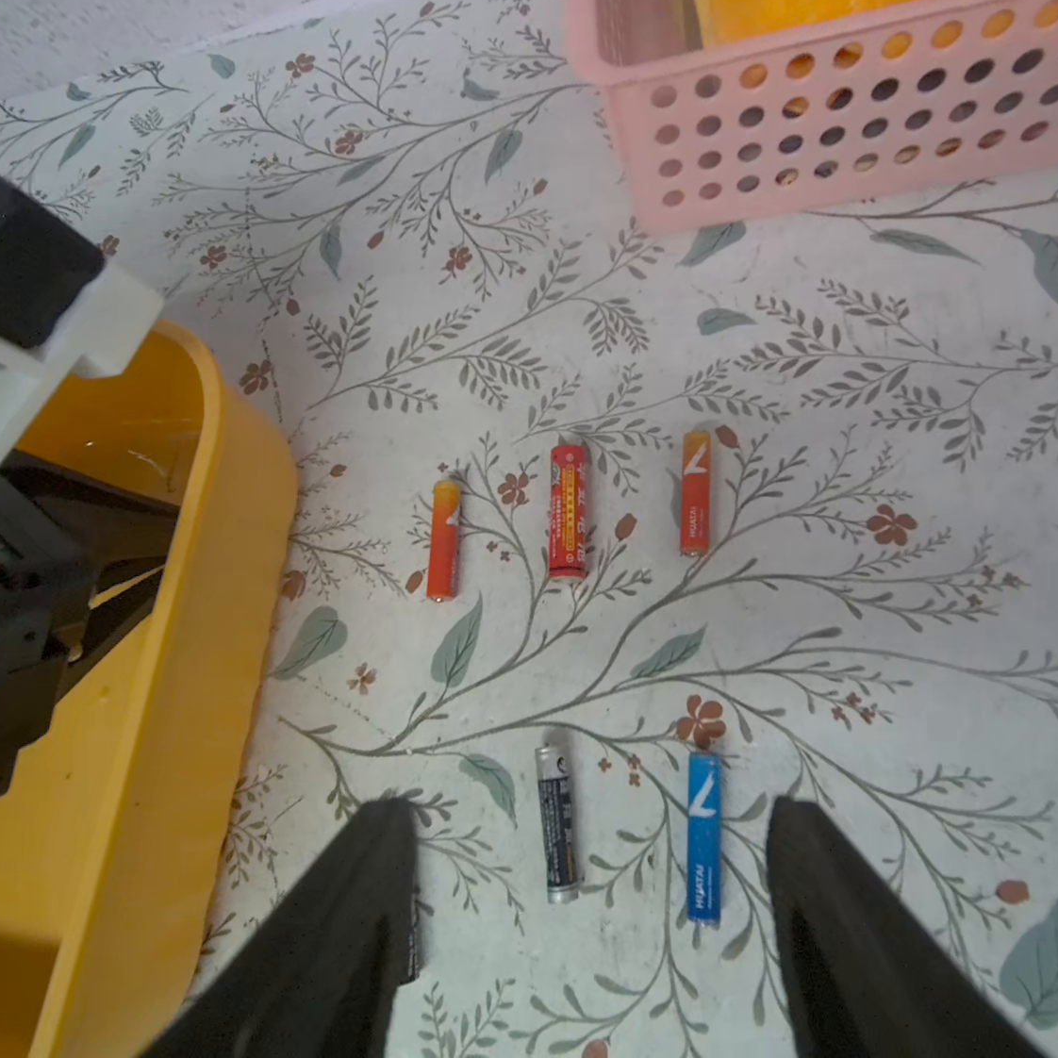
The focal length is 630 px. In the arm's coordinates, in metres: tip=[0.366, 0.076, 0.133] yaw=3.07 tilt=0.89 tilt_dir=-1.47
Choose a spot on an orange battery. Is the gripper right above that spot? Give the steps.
Orange battery: pixel (447, 498)
Where the gripper would land: (669, 805)
Gap right in the image ≈ -0.080 m
Gap up in the image ≈ 0.102 m
Image right, in the arm's axes = (cos(yaw), sin(yaw)) = (cos(3.07), sin(3.07)) = (-0.997, 0.072)
Image up, in the arm's axes = (-sin(yaw), cos(yaw)) = (-0.072, -0.997)
Move = gap right × image right + gap up × image up = -0.080 × (-0.997, 0.072) + 0.102 × (-0.072, -0.997) = (0.072, -0.107) m
Goal = tip + move = (0.366, 0.076) + (0.072, -0.107) = (0.438, -0.031) m
Length of the move = √(0.072² + (-0.107)²) = 0.129 m
Lined up (within 0.02 m)? 0.129 ≥ 0.02, so no
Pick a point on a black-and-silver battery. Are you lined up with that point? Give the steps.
Black-and-silver battery: pixel (553, 768)
Where the gripper would land: (669, 805)
Gap right in the image ≈ -0.037 m
Gap up in the image ≈ 0.010 m
Image right, in the arm's axes = (cos(yaw), sin(yaw)) = (cos(3.07), sin(3.07)) = (-0.997, 0.072)
Image up, in the arm's axes = (-sin(yaw), cos(yaw)) = (-0.072, -0.997)
Move = gap right × image right + gap up × image up = -0.037 × (-0.997, 0.072) + 0.010 × (-0.072, -0.997) = (0.036, -0.013) m
Goal = tip + move = (0.366, 0.076) + (0.036, -0.013) = (0.402, 0.063) m
Length of the move = √(0.036² + (-0.013)²) = 0.038 m
Lined up (within 0.02 m)? 0.038 ≥ 0.02, so no
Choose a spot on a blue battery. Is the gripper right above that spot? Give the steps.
Blue battery: pixel (704, 768)
Where the gripper would land: (669, 805)
Gap right in the image ≈ 0.013 m
Gap up in the image ≈ 0.011 m
Image right, in the arm's axes = (cos(yaw), sin(yaw)) = (cos(3.07), sin(3.07)) = (-0.997, 0.072)
Image up, in the arm's axes = (-sin(yaw), cos(yaw)) = (-0.072, -0.997)
Move = gap right × image right + gap up × image up = 0.013 × (-0.997, 0.072) + 0.011 × (-0.072, -0.997) = (-0.014, -0.010) m
Goal = tip + move = (0.366, 0.076) + (-0.014, -0.010) = (0.352, 0.066) m
Length of the move = √((-0.014)² + (-0.010)²) = 0.017 m
Lined up (within 0.02 m)? 0.017 < 0.02, so yes
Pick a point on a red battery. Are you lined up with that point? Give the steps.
Red battery: pixel (567, 458)
Where the gripper would land: (669, 805)
Gap right in the image ≈ -0.031 m
Gap up in the image ≈ 0.111 m
Image right, in the arm's axes = (cos(yaw), sin(yaw)) = (cos(3.07), sin(3.07)) = (-0.997, 0.072)
Image up, in the arm's axes = (-sin(yaw), cos(yaw)) = (-0.072, -0.997)
Move = gap right × image right + gap up × image up = -0.031 × (-0.997, 0.072) + 0.111 × (-0.072, -0.997) = (0.023, -0.113) m
Goal = tip + move = (0.366, 0.076) + (0.023, -0.113) = (0.389, -0.037) m
Length of the move = √(0.023² + (-0.113)²) = 0.115 m
Lined up (within 0.02 m)? 0.115 ≥ 0.02, so no
